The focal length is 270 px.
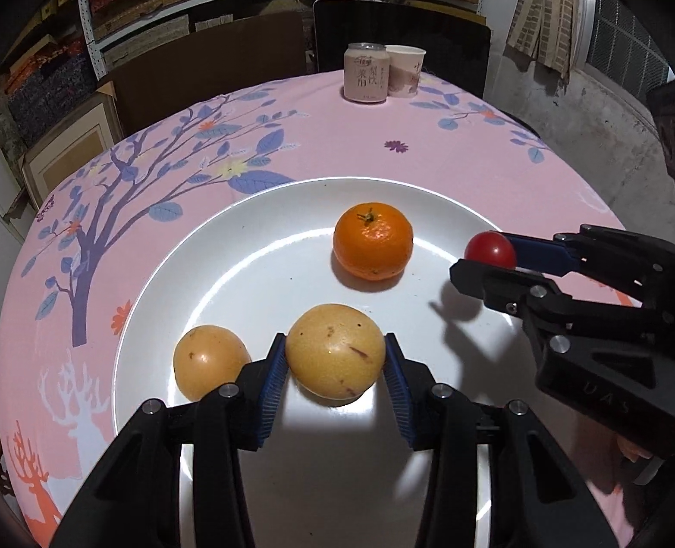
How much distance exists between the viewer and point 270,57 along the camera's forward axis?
79.6 centimetres

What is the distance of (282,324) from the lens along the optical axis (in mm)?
146

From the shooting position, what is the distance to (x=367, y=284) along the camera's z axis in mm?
159

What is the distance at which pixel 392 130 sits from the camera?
11.03 inches

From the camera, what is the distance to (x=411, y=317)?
5.85 inches

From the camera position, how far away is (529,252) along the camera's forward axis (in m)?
0.115

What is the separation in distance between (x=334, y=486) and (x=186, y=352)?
0.314 feet

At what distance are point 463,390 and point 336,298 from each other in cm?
9.1

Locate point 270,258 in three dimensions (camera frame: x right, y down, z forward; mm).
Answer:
(-42, -9, 162)

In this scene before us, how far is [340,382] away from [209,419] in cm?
5.1

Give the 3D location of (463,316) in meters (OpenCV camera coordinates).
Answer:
(0.076, 0.026, 0.148)

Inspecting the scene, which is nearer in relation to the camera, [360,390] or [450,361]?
[360,390]

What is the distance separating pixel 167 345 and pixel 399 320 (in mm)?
133

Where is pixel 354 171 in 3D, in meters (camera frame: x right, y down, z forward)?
(0.016, -0.094, 0.232)

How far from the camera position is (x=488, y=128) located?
0.974ft

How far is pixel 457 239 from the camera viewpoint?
0.532 feet

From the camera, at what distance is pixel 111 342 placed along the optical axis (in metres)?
0.138

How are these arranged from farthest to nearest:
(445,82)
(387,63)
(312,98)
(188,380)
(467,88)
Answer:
(467,88)
(445,82)
(312,98)
(387,63)
(188,380)

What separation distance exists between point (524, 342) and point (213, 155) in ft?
1.103

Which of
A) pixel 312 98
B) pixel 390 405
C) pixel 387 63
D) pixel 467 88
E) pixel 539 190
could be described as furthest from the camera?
pixel 467 88

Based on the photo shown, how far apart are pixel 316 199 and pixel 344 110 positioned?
227 millimetres

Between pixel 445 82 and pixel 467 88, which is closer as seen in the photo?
pixel 445 82

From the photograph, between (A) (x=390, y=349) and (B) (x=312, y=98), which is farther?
(B) (x=312, y=98)
